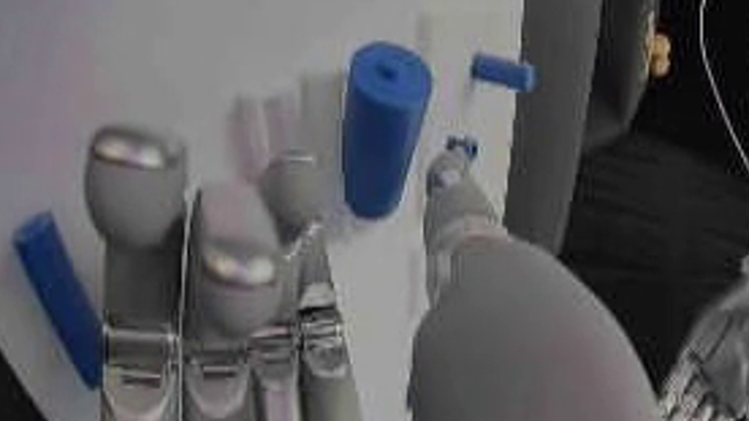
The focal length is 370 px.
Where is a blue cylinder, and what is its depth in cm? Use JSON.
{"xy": [389, 90], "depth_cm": 13.8}
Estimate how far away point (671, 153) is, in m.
2.477
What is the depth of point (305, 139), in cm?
16.2
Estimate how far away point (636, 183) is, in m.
2.091
